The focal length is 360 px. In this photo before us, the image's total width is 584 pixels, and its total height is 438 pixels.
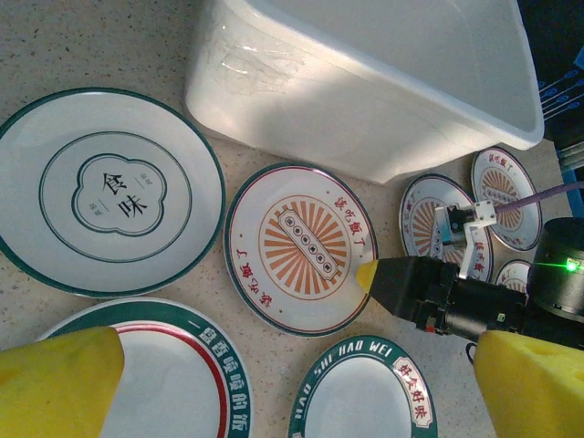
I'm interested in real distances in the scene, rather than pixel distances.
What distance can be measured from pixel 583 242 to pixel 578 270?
21 millimetres

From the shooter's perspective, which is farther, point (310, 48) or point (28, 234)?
point (28, 234)

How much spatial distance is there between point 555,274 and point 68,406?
30.0cm

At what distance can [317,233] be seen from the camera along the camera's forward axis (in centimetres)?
38.6

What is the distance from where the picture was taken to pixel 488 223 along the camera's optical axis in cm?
33.3

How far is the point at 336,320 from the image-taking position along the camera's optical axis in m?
0.360

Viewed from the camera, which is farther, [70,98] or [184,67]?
[184,67]

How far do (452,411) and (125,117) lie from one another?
47.8 centimetres

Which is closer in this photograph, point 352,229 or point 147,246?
point 147,246

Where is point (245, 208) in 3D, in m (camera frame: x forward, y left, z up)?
(0.348, 0.046, 0.010)

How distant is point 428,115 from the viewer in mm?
293

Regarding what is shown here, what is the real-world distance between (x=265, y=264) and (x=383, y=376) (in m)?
0.176

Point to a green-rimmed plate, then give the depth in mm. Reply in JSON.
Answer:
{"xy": [183, 366], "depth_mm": 291}

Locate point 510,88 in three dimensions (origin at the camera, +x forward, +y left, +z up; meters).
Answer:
(0.351, -0.218, 0.130)

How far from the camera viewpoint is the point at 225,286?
329mm

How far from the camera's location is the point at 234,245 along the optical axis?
0.330 m

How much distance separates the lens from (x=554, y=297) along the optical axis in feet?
0.847

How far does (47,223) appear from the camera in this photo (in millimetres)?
273
